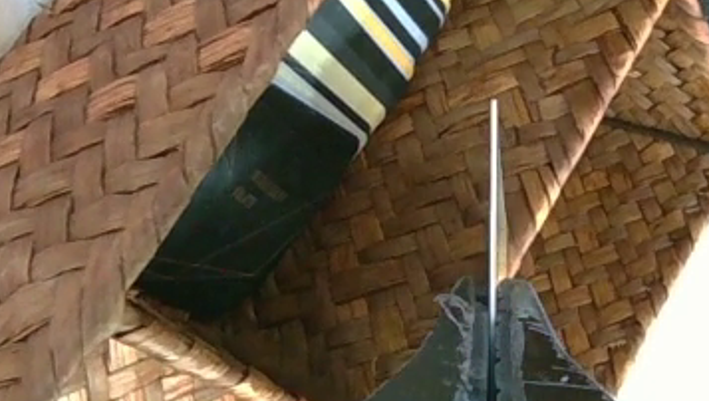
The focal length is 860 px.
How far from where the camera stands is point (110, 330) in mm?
136

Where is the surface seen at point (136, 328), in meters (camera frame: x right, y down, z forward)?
(-0.033, 0.020, 0.143)

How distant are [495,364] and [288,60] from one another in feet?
0.437

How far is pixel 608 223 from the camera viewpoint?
12.06 inches

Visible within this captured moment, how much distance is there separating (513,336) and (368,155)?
0.141 metres

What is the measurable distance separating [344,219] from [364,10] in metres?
0.058

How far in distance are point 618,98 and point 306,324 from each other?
152 mm

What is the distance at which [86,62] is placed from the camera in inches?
6.77

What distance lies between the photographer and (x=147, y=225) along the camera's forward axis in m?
0.138

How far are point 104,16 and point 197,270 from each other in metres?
0.074

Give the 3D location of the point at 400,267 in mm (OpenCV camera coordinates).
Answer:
(13, 17, 226)

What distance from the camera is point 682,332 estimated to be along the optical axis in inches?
19.75

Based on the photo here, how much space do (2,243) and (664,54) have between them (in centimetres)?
20.3

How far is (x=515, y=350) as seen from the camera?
0.357 ft

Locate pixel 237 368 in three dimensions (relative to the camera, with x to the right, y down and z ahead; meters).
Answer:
(-0.020, 0.030, 0.158)

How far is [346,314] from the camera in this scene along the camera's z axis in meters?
0.228

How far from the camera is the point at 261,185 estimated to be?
0.227 m

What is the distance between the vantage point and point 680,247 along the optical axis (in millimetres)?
285
